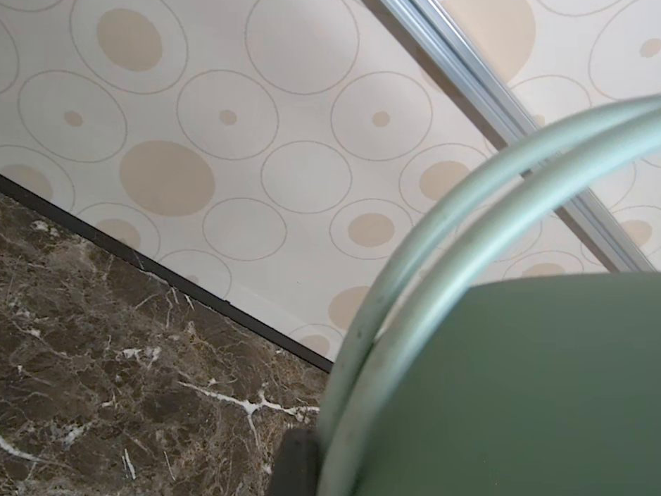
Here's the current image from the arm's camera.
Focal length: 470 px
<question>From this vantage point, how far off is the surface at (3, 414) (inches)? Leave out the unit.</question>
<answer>16</answer>
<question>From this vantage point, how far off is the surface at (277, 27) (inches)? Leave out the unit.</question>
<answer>16</answer>
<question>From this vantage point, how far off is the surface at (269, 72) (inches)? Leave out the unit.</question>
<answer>17</answer>
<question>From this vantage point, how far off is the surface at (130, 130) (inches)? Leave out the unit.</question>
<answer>19</answer>
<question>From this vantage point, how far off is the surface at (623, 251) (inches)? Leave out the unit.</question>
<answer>23</answer>
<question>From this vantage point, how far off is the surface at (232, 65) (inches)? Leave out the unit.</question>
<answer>17</answer>
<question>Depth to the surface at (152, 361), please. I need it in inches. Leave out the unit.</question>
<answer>21</answer>
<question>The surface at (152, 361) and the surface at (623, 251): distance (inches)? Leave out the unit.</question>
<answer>22</answer>
